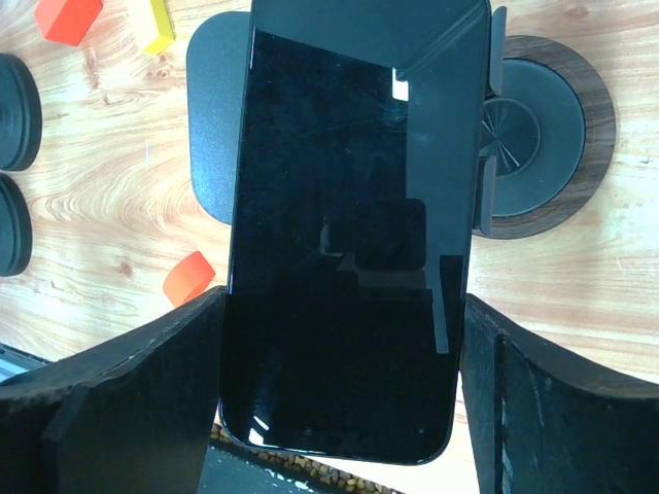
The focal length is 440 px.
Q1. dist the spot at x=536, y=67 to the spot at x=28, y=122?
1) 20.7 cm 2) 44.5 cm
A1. 2

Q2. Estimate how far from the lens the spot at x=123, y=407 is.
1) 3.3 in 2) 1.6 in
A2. 1

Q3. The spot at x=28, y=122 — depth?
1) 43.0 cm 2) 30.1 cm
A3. 1

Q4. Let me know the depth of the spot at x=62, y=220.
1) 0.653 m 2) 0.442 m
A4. 2

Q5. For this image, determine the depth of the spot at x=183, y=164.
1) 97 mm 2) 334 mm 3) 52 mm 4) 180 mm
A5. 2

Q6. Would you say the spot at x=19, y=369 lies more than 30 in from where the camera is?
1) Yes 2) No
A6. 2

